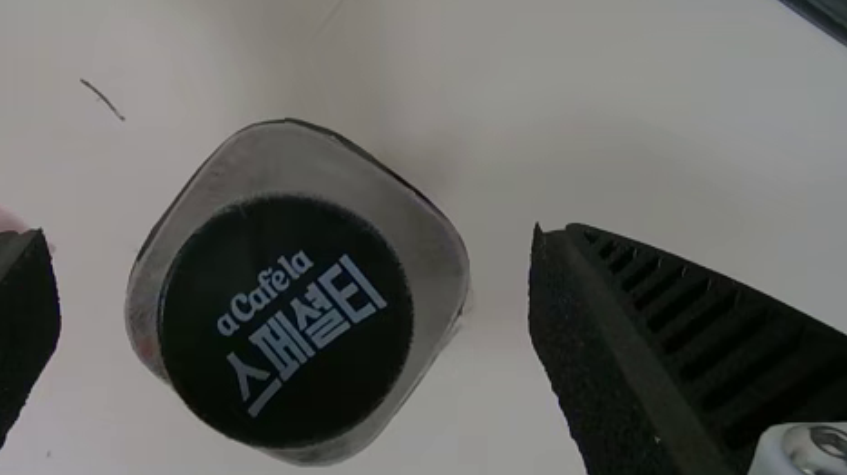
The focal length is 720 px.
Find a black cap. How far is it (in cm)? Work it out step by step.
Pixel: (283, 316)
Endpoints: (158, 321), (410, 321)
Size in the image = 410 - 158 = 252 px
True size ≈ 3.8 cm
Distance = focal length · true size / size in the image = 720 · 3.8 / 252 = 10.9 cm
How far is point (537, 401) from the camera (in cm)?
27.0
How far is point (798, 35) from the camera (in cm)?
28.0
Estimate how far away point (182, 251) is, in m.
0.107
